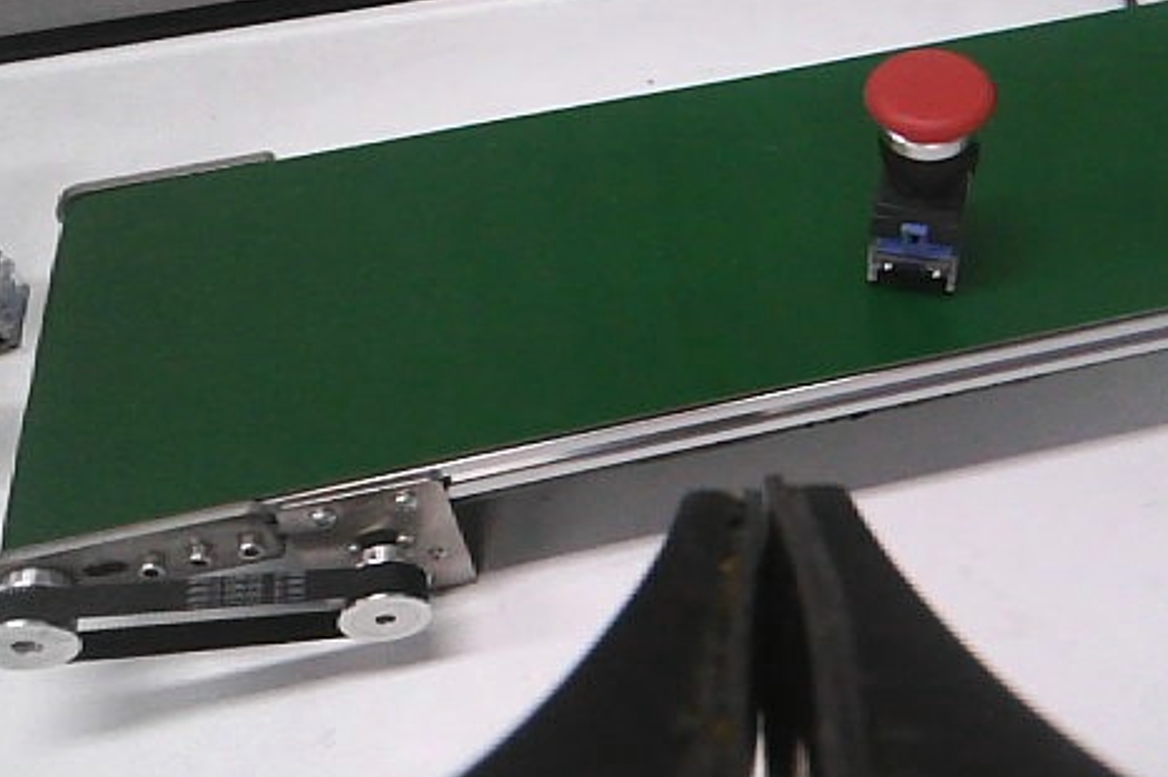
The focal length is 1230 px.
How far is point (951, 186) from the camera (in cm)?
37.1
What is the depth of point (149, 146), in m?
0.568
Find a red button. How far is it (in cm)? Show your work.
Position in the image: (933, 93)
Opposite edges: (865, 95), (996, 95)
Apparent size = 996 - 865 = 131 px
True size ≈ 3.7 cm
Depth = focal length * true size / apparent size = 1230 * 3.7 / 131 = 34.7 cm
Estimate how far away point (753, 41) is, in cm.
60.3
